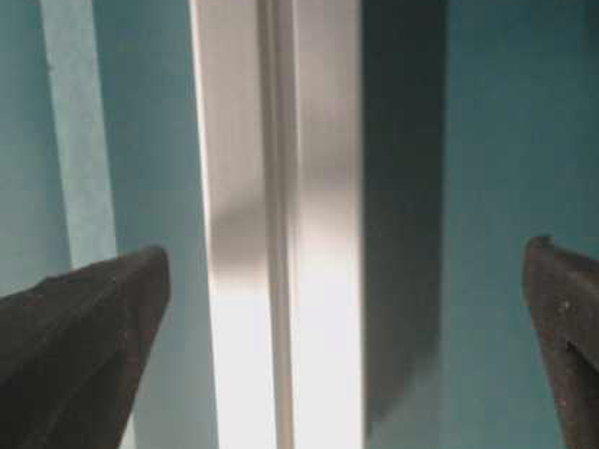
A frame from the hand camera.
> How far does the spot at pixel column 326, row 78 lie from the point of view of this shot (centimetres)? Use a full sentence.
The image puts the spot at pixel column 326, row 78 at a depth of 16.1 cm.
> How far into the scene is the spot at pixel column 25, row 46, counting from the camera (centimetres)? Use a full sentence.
From the lens, the spot at pixel column 25, row 46 is about 21.8 cm away.
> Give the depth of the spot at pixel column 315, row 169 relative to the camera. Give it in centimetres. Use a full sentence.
The spot at pixel column 315, row 169 sits 16.5 cm from the camera.
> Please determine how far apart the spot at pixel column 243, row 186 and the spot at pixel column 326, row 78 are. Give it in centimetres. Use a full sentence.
As the crow flies, the spot at pixel column 243, row 186 to the spot at pixel column 326, row 78 is 2.3 cm.
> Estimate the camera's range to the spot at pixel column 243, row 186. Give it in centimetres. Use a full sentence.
Seen from the camera, the spot at pixel column 243, row 186 lies at a depth of 16.3 cm.
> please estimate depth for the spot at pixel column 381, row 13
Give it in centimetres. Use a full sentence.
From where the picture was taken, the spot at pixel column 381, row 13 is about 21.2 cm away.
